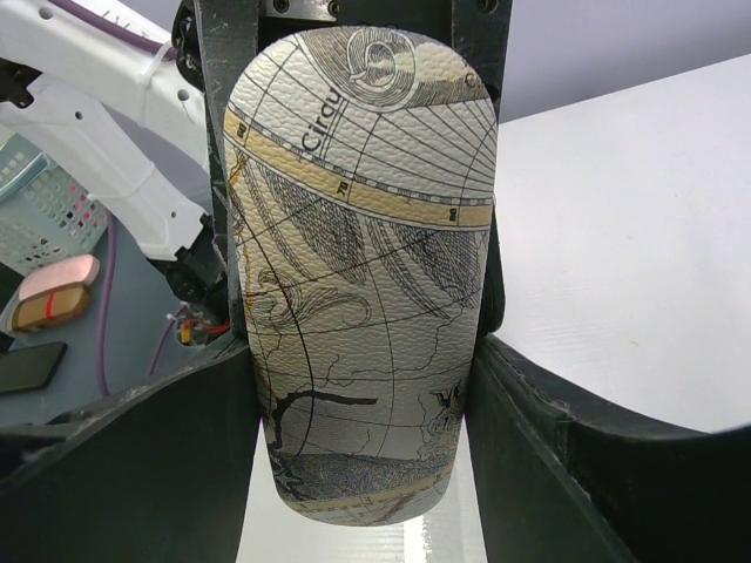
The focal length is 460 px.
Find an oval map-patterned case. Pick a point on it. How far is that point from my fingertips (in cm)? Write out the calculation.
Where the fingertips would meet: pixel (364, 335), depth ≈ 14.9 cm
Oval map-patterned case: pixel (360, 128), depth ≈ 9.1 cm
Ahead = object depth - fingertip depth = 9.1 - 14.9 = -5.8 cm
Right of the fingertips ≈ 0.0 cm
Down from the fingertips ≈ -4.8 cm
Straight-line distance = sqrt(ahead^2 + right^2 + down^2) = sqrt((-5.8)^2 + 0.0^2 + (-4.8)^2) = 7.5 cm
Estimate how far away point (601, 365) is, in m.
0.403
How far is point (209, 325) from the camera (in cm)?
58.9
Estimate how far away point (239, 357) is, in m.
0.113
